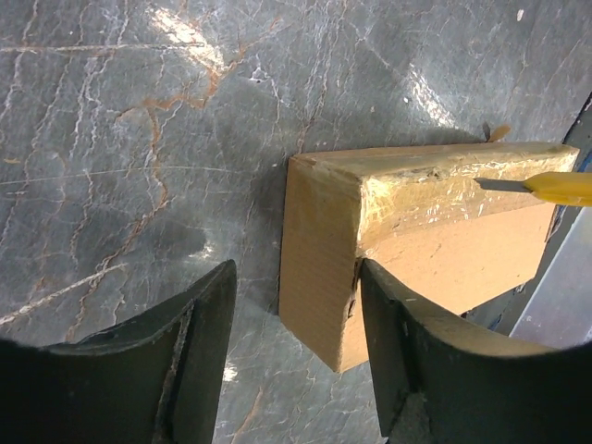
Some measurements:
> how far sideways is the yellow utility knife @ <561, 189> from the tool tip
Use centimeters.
8.9 centimeters to the right
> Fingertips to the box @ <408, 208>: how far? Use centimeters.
5.2 centimeters
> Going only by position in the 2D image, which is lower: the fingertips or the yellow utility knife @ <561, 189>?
the fingertips
